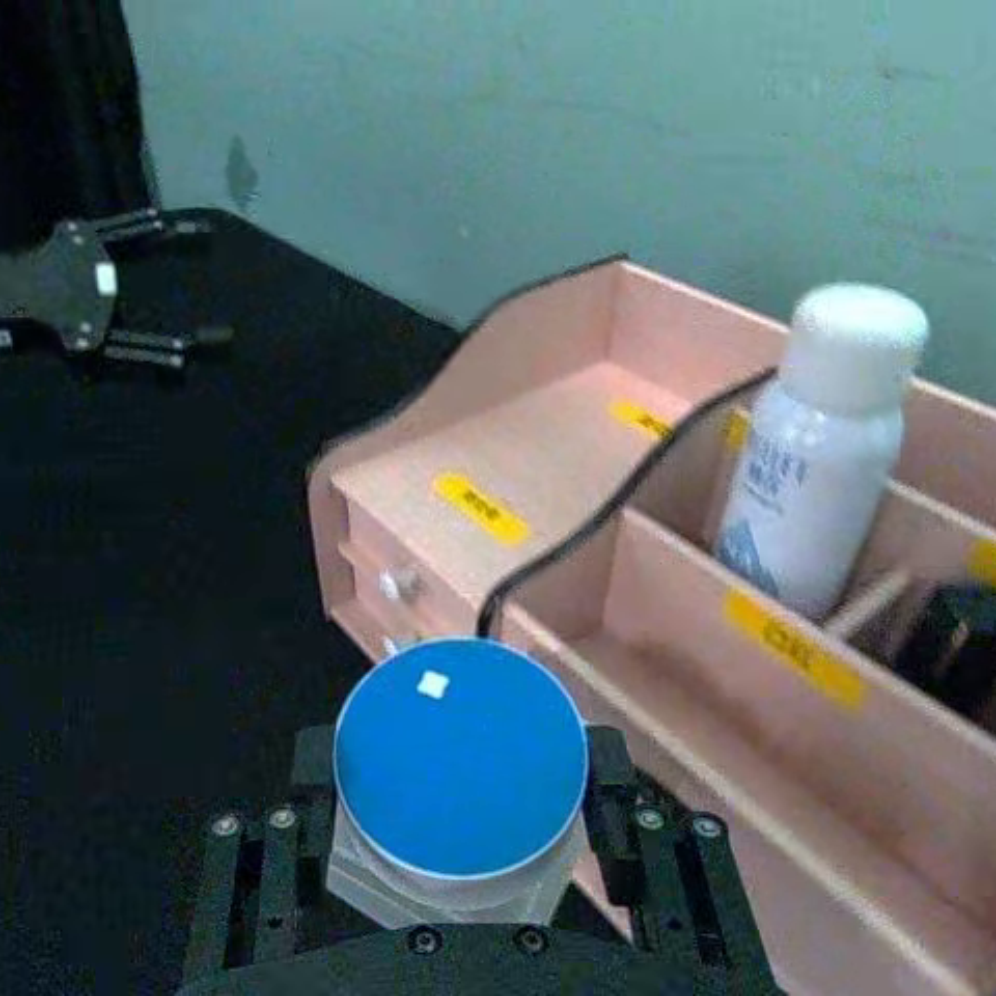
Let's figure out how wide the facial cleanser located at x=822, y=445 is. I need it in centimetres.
Best guess: 4.4 cm.
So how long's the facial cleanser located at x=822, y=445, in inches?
Roughly 3.9 in at its longest.
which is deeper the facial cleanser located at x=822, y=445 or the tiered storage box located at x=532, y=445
My answer is the tiered storage box.
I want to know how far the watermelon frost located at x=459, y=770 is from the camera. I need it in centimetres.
14.6 cm.
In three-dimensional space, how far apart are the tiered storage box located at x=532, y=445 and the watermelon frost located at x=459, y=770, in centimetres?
The distance is about 23.9 cm.
